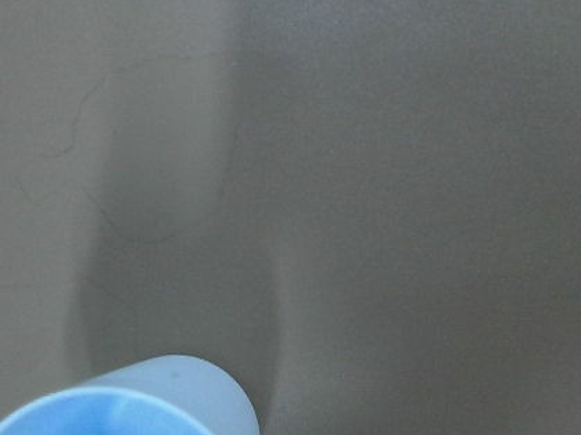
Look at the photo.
how far is it the spot at <257, 272> to the spot at <7, 269>
I need it in millimetres.
roughly 95 millimetres
Taking 500 millimetres as the threshold, is the spot at <257, 272> beyond it from the camera? (Y/N)
N
Compute the depth of the spot at <361, 27> in camera coordinates. I need it in millimetres.
roughly 231 millimetres
Find the distance between the spot at <223, 24> and the camera. I need it in millimetres.
roughly 232 millimetres
